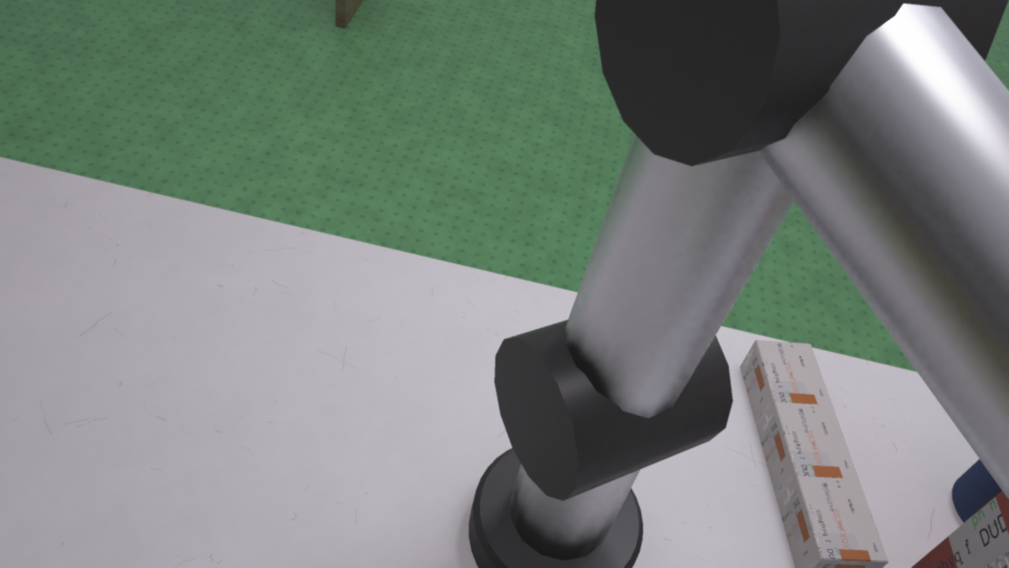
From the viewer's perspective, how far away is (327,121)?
2.118 m

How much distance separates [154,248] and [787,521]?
545 millimetres

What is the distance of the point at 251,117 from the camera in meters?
2.081

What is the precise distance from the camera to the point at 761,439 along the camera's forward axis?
0.637 m

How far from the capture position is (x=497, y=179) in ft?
6.750

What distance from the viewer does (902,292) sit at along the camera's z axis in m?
0.236

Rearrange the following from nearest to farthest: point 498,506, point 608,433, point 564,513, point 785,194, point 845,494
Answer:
point 785,194 < point 608,433 < point 564,513 < point 498,506 < point 845,494

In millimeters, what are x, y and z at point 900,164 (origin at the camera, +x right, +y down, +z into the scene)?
(110, -33, 226)

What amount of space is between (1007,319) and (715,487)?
0.416 m

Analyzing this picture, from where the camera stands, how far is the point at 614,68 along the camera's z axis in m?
0.281

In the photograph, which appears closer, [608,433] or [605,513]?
[608,433]

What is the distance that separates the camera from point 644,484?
599 mm

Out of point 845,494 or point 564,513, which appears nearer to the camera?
point 564,513

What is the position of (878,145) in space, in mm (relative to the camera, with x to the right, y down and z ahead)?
(104, -39, 228)

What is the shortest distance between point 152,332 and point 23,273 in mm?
122

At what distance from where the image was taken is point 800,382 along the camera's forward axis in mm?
638

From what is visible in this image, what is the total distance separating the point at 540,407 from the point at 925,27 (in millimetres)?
244

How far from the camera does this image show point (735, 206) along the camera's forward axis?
29.0cm

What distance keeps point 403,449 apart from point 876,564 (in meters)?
0.331

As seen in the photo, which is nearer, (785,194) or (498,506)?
(785,194)

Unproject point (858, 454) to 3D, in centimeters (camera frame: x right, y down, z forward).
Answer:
(28.0, 13.5, 64.6)

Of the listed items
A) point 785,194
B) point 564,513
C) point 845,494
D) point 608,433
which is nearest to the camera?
point 785,194

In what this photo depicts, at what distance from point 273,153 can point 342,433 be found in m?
1.539
